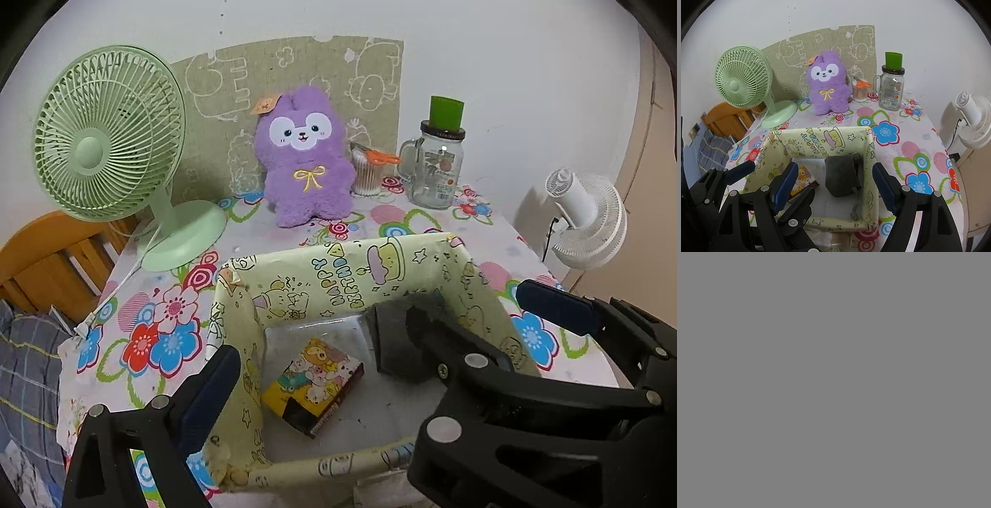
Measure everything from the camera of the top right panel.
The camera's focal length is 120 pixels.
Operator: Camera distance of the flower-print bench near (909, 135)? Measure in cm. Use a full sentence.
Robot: The estimated depth of the flower-print bench near (909, 135) from the camera is 27.7 cm.
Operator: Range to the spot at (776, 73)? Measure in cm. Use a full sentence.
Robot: The distance between the lens and the spot at (776, 73) is 43.0 cm.
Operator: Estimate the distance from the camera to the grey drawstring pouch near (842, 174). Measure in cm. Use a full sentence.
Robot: The range from the camera to the grey drawstring pouch near (842, 174) is 18.3 cm.
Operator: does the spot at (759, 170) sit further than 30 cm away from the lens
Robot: no
